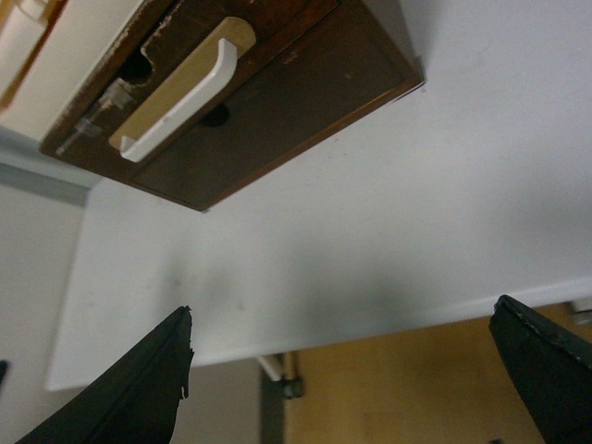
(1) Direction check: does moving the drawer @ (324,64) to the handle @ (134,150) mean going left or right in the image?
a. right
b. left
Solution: b
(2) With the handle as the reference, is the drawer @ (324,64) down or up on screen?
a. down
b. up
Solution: b
